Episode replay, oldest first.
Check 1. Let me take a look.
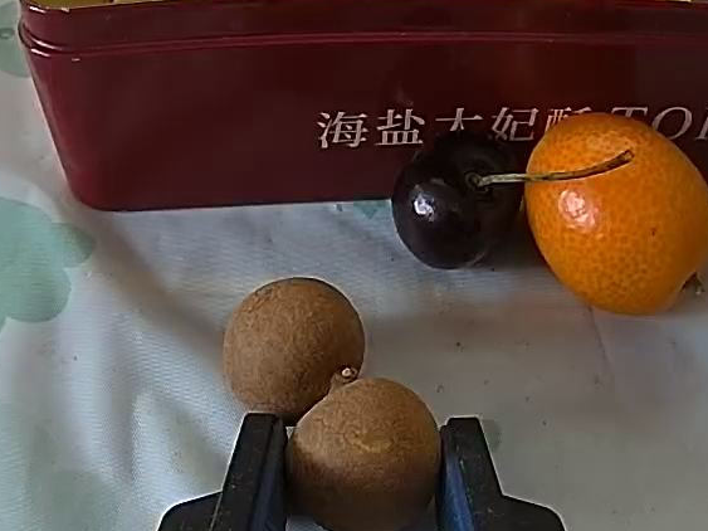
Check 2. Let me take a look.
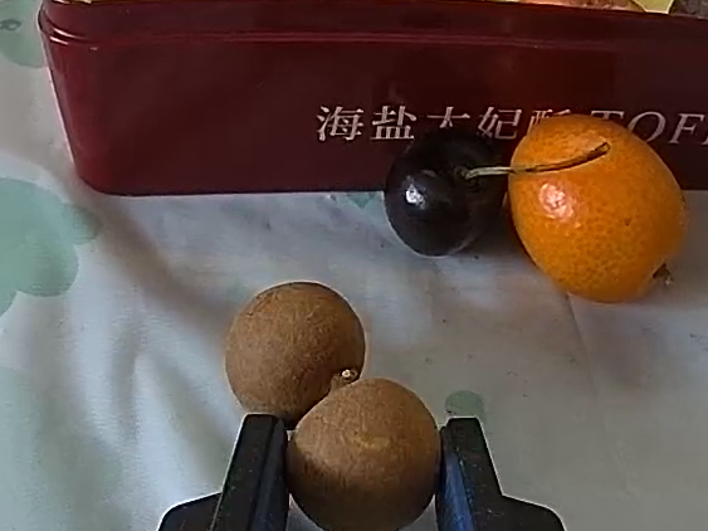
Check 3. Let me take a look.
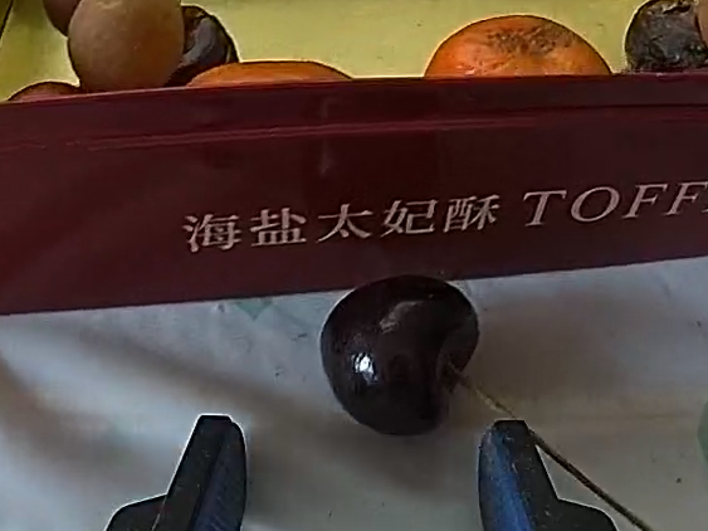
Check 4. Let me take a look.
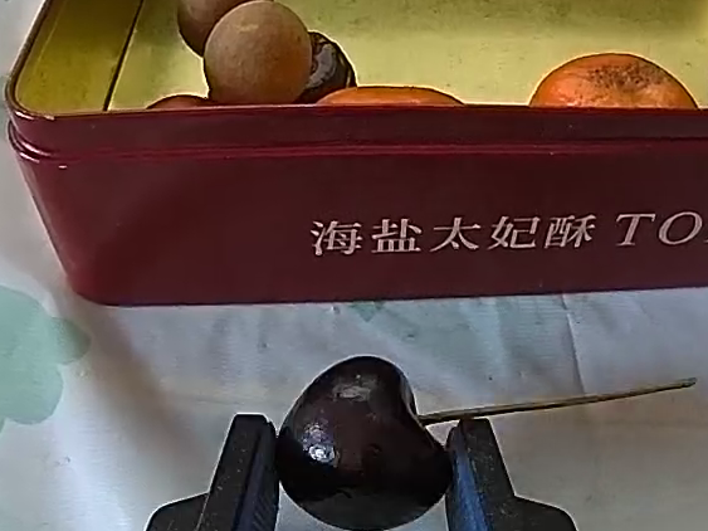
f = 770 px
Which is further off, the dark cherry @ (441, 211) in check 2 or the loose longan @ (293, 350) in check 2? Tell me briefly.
The dark cherry is the farther one.
